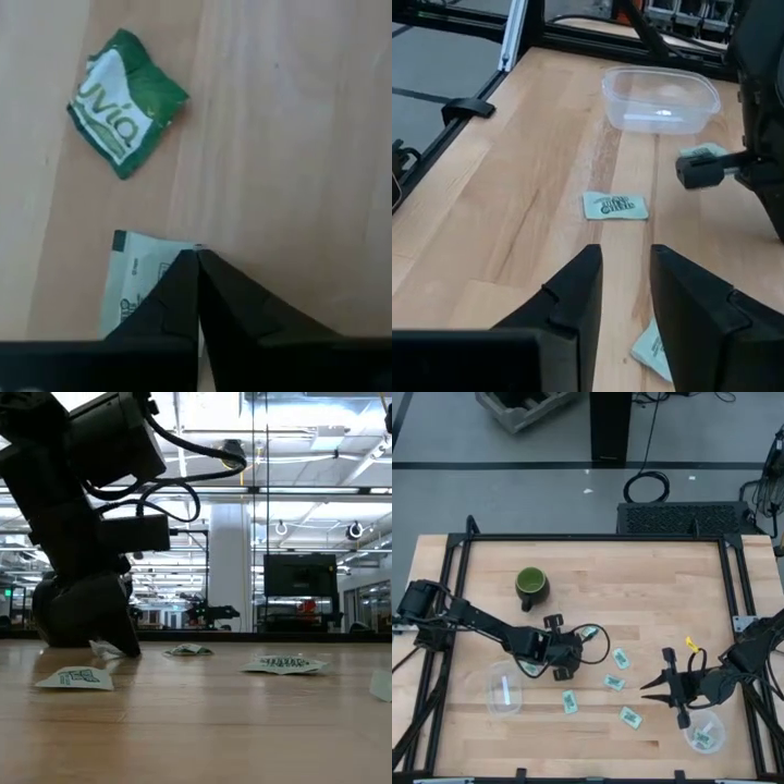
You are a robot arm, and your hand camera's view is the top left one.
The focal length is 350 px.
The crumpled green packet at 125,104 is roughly 3 cm across.
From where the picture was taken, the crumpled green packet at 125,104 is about 11 cm away.
